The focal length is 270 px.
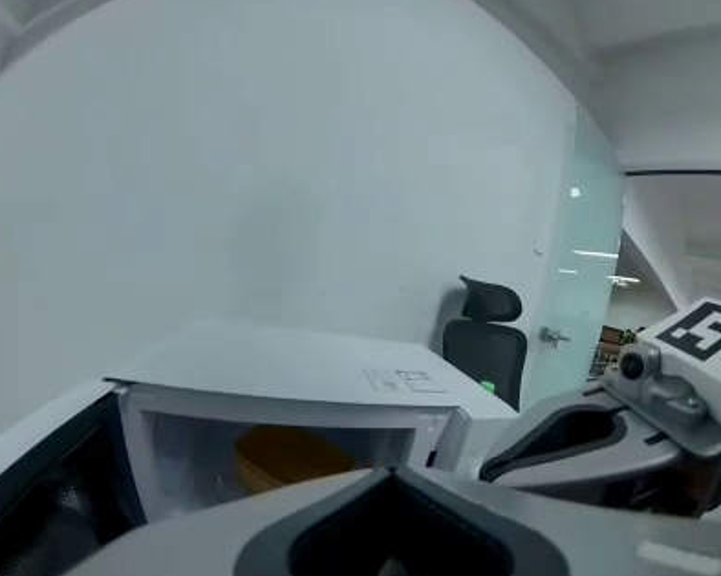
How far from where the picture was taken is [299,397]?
0.23 m

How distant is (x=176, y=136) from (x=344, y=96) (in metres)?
0.51

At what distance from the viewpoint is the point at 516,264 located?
119.2 centimetres

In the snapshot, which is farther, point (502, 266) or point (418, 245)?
point (502, 266)

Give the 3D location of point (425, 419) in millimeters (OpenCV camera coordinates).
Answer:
(66, 137, 261)

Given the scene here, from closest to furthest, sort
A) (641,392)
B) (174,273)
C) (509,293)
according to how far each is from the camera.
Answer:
(641,392) < (174,273) < (509,293)

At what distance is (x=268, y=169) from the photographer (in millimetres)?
778

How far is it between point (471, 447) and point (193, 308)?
775 millimetres

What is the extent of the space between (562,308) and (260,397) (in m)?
1.64

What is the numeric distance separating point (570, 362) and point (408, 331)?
3.997 ft

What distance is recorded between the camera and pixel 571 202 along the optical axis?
1300 mm

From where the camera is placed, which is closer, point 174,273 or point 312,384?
point 312,384

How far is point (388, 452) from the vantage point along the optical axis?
315 millimetres

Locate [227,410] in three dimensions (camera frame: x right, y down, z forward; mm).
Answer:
(-119, 103, 219)

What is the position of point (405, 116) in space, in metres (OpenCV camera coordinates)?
(0.143, -0.612, 0.916)

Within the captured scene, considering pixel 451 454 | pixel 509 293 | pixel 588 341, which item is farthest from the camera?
pixel 588 341

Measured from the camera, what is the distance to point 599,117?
136.7cm

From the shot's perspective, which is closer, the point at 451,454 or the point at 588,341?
the point at 451,454

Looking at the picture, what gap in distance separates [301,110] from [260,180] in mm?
249

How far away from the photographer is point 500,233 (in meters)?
1.13

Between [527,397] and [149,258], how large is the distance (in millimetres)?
1723

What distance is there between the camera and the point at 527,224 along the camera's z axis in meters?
1.20

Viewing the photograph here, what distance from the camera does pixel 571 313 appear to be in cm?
135.5
